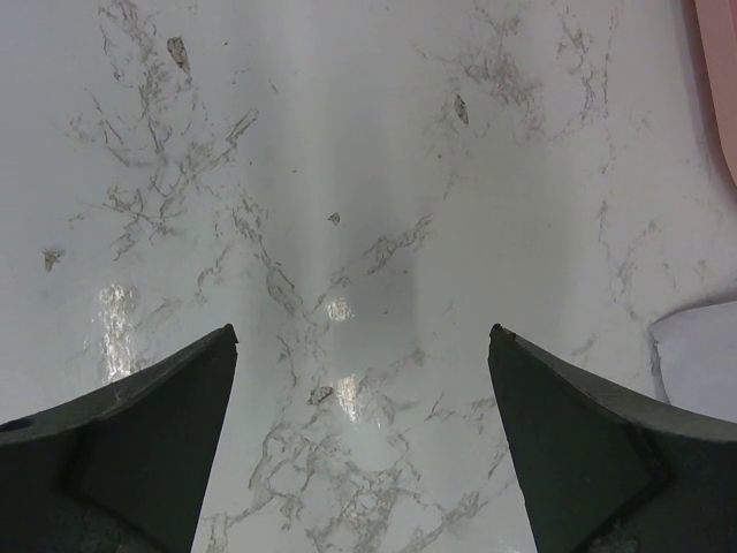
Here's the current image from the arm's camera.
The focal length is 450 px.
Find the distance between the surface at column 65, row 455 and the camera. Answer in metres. It's roughly 0.066 m from the lens.
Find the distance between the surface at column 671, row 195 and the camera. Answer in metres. It's roughly 0.241 m from the lens.
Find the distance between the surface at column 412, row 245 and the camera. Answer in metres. It's roughly 0.214 m from the lens.
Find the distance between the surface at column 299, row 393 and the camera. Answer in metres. It's roughly 0.207 m from the lens.
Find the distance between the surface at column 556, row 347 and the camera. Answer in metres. It's roughly 0.232 m from the lens.
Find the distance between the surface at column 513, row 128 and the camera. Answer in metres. It's roughly 0.220 m from the lens.
